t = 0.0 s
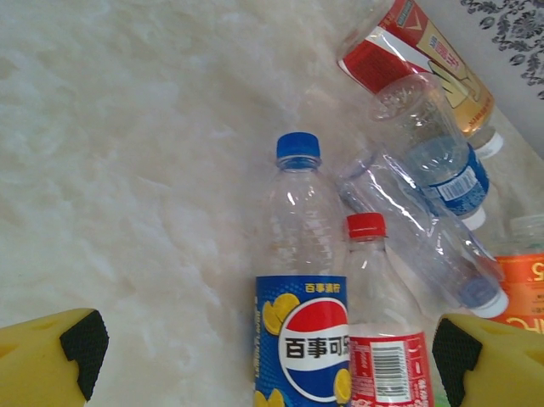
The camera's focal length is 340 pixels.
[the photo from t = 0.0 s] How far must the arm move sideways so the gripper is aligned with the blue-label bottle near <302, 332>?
right by 1.8 centimeters
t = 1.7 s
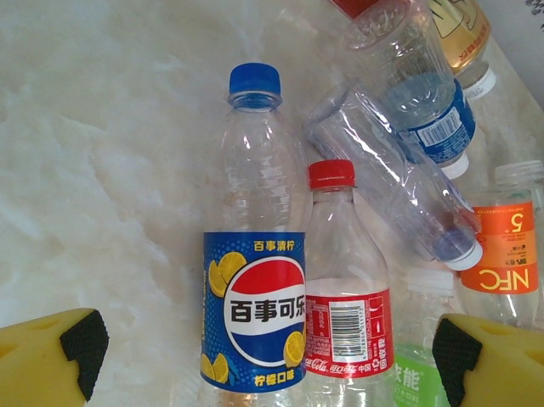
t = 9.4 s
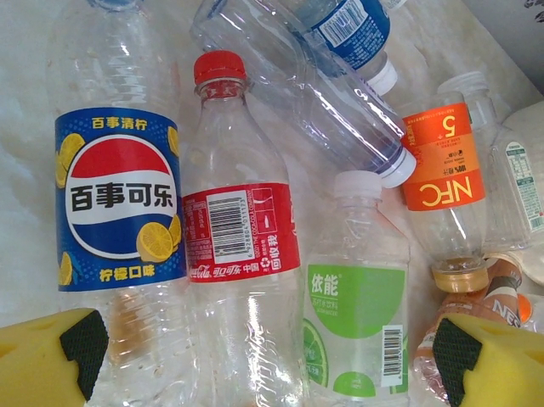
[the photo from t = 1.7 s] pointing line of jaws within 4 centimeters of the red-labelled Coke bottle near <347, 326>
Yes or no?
no
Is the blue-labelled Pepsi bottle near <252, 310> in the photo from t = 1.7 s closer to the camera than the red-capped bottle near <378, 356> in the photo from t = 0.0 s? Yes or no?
yes
